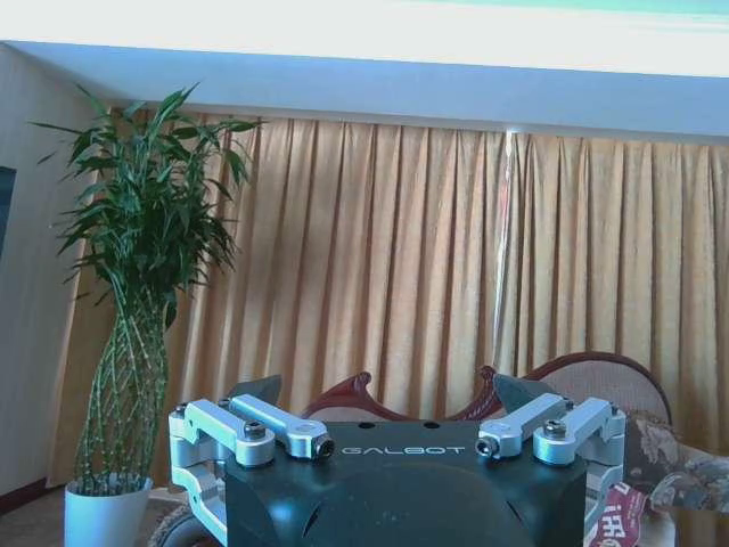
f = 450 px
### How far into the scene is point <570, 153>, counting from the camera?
about 8.9 feet

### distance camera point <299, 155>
about 9.0 feet

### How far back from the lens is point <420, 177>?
about 8.8 feet

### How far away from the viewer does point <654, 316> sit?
about 8.4 feet

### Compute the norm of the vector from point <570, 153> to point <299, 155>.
about 5.4 feet

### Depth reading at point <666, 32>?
about 6.0 feet

